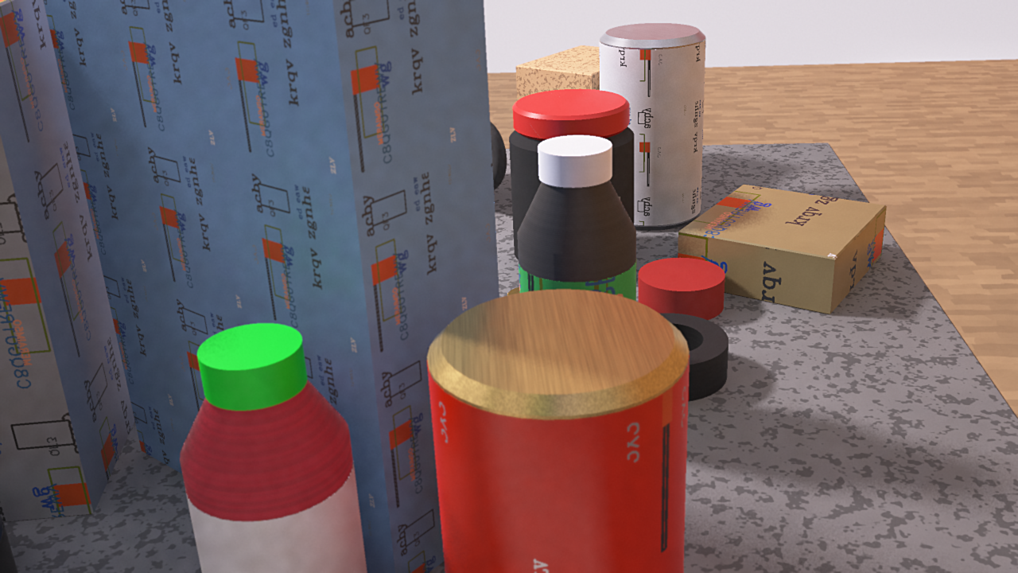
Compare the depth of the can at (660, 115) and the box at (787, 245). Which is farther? the can
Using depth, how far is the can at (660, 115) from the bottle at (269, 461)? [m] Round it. approx. 0.41 meters
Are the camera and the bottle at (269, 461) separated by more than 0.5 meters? no
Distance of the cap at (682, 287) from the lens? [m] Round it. approx. 0.55 meters
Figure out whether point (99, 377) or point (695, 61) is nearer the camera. point (99, 377)
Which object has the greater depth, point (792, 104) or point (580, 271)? point (792, 104)
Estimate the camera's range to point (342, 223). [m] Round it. approx. 0.31 meters
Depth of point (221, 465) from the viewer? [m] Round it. approx. 0.30 meters
